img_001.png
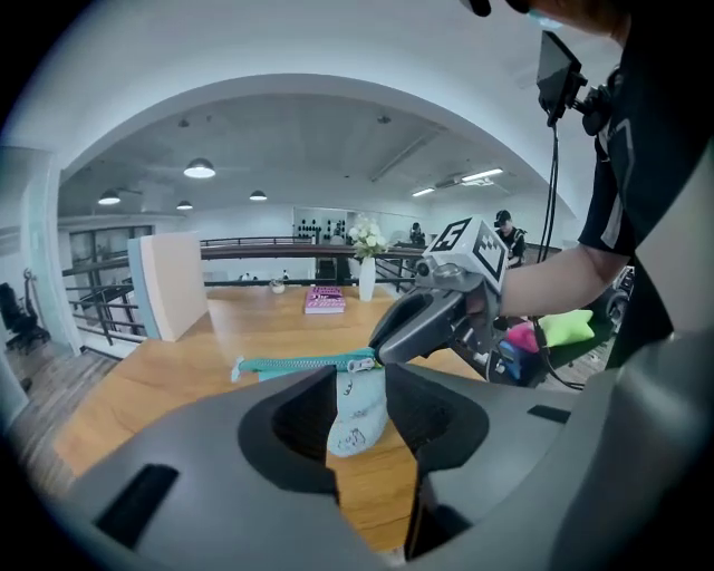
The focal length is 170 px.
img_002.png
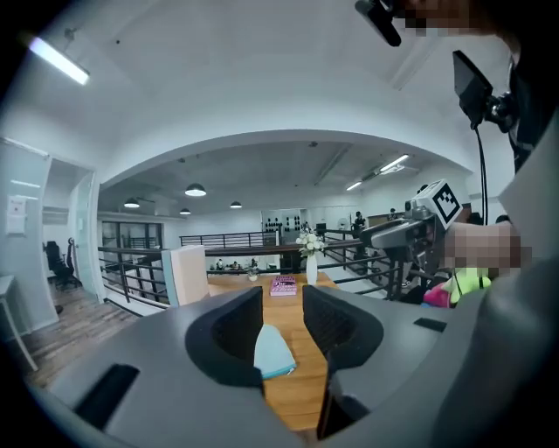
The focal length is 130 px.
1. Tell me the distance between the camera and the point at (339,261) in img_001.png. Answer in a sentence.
In camera coordinates, the point at (339,261) in img_001.png has a depth of 1.09m.
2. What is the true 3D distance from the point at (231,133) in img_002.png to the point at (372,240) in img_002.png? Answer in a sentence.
Taking depth into account, the point at (231,133) in img_002.png and the point at (372,240) in img_002.png are 1.48m apart.
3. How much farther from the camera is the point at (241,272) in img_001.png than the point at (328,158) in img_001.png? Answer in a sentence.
The additional distance from the camera to the point at (241,272) in img_001.png, beyond the point at (328,158) in img_001.png, is 1.03m.
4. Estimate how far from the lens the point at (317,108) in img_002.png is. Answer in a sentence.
The point at (317,108) in img_002.png has a depth from the camera of 1.16m.
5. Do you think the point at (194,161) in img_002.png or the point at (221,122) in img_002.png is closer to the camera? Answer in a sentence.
Of the point at (194,161) in img_002.png and the point at (221,122) in img_002.png, the lower depth value goes to the point at (221,122) in img_002.png.
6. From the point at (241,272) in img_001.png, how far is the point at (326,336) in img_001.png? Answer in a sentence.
The distance separating the point at (241,272) in img_001.png and the point at (326,336) in img_001.png is roughly 6.33m.
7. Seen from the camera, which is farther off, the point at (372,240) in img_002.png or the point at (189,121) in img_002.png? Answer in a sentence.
As for the point at (372,240) in img_002.png and the point at (189,121) in img_002.png, the farther away is the point at (189,121) in img_002.png.
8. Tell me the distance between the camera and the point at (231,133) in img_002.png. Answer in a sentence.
Along the camera's viewing axis, the point at (231,133) in img_002.png is 1.14m out.
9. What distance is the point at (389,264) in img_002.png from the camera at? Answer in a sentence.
The camera sees the point at (389,264) in img_002.png at a depth of 1.37m.
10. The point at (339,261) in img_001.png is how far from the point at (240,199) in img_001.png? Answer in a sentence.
The direct distance between the point at (240,199) in img_001.png and the point at (339,261) in img_001.png works out to 5.87m.
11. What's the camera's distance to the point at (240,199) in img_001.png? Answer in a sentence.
The point at (240,199) in img_001.png is at a depth of 4.64m.
